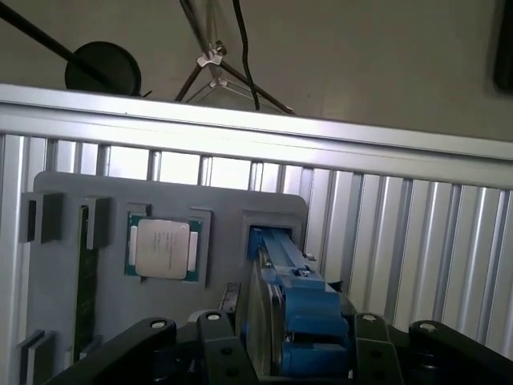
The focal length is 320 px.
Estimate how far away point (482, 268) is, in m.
0.257
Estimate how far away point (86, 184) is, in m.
0.231
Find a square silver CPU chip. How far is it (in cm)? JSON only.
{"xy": [163, 240], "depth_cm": 22.6}
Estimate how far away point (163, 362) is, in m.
0.101
